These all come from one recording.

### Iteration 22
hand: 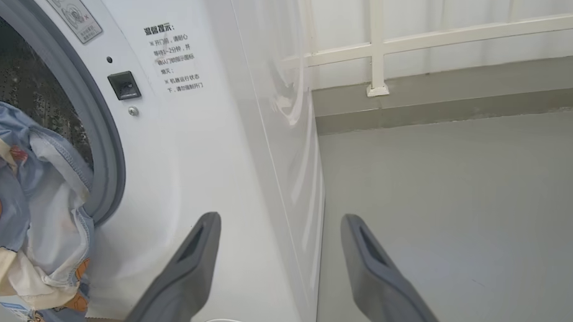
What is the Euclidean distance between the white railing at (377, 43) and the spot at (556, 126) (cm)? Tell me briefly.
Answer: approx 46.2 cm
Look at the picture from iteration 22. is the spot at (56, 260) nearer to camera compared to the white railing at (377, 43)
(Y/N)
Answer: Y

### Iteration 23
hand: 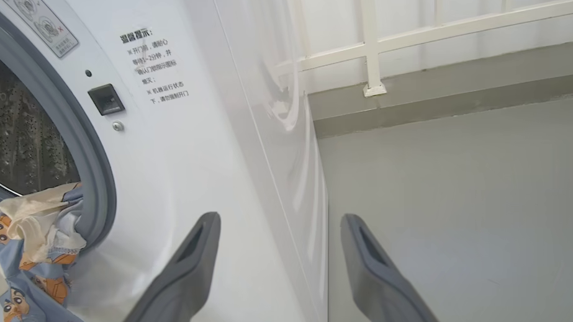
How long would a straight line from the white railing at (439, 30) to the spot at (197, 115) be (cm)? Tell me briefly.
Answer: Around 81.3 cm.
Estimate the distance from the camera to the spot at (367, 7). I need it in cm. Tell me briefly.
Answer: 77.3 cm.

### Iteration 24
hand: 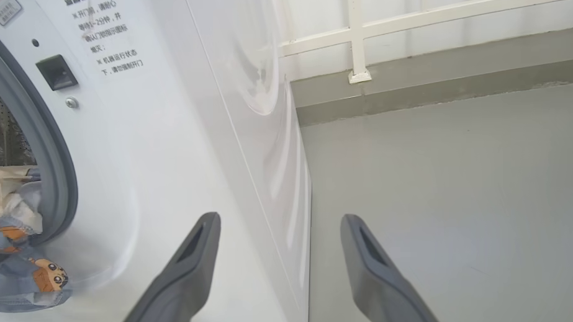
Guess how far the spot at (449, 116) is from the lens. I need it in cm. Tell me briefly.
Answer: Looks like 74.2 cm.
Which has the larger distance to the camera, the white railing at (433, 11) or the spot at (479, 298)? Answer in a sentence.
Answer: The white railing at (433, 11) is the farther one.
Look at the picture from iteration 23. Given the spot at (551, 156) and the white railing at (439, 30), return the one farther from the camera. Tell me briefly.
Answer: Looks like the white railing at (439, 30).

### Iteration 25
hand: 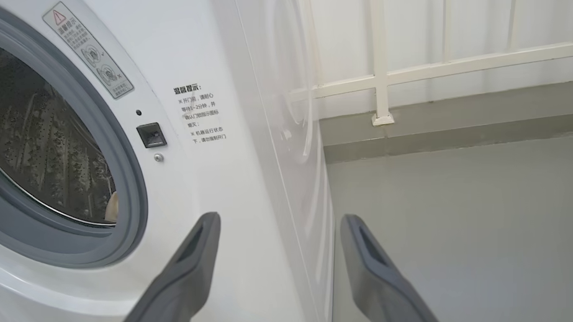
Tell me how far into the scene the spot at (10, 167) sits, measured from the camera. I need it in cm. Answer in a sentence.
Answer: The spot at (10, 167) sits about 44.0 cm away.
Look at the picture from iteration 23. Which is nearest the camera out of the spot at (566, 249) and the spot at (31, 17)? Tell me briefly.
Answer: Closer: the spot at (31, 17)
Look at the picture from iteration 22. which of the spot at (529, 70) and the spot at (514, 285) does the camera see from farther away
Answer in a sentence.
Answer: It's the spot at (529, 70).
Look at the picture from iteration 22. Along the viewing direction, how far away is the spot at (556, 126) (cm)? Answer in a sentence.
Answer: It's about 71.7 cm away.
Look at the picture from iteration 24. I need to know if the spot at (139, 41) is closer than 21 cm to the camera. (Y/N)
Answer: Y
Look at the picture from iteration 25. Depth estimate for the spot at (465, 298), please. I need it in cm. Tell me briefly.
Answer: Maybe 49.4 cm.
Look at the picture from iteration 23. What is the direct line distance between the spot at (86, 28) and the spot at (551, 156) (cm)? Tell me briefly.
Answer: Approximately 78.4 cm.
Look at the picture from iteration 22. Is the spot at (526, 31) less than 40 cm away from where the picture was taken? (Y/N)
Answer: N
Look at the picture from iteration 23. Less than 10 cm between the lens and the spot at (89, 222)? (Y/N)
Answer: N
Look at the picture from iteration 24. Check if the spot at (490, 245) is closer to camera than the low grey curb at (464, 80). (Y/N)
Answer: Y
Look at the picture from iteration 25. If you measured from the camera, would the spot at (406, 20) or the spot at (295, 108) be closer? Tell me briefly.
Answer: the spot at (295, 108)
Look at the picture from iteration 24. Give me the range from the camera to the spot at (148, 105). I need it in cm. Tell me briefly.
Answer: Depth: 17.9 cm.
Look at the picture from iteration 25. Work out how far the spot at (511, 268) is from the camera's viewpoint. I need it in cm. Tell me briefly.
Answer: Approximately 52.1 cm.
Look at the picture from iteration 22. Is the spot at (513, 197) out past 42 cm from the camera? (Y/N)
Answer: Y
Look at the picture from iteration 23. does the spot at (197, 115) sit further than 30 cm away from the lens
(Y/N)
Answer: N
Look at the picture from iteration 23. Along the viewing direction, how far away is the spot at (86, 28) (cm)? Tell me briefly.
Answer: Depth: 17.1 cm.
